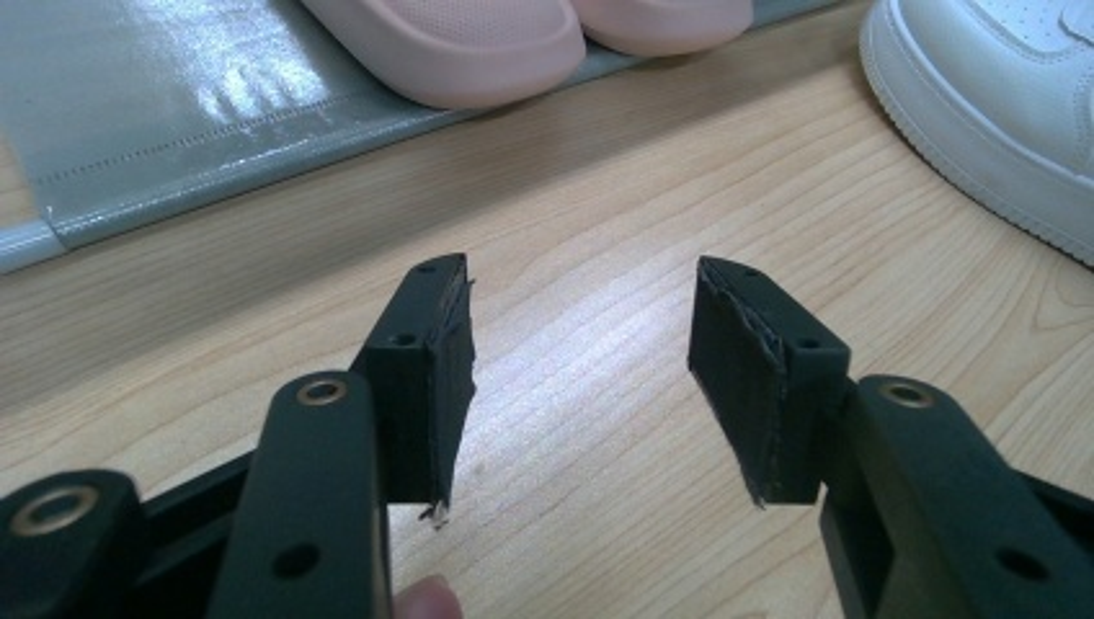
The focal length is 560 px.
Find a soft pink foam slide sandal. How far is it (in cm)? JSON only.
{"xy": [457, 52], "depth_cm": 19.6}
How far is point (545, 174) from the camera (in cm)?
22.4
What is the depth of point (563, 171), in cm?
22.6
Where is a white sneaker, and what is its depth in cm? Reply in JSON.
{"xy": [979, 63], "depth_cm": 25.4}
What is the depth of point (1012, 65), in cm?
24.7
